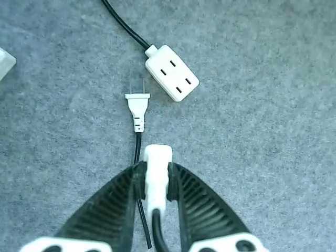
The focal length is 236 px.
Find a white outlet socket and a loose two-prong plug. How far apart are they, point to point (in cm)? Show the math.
White outlet socket: at (172, 71), depth ≈ 22.2 cm
Loose two-prong plug: at (137, 105), depth ≈ 23.1 cm
Offset across the image ≈ 4.5 cm
Depth offset = 23.1 - 22.2 = 0.9 cm
Total distance = √(offset across the image² + depth offset²) = √(4.5² + 0.9²) = 4.6 cm
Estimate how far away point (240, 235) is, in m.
0.08
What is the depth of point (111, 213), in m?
0.09
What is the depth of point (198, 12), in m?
0.24
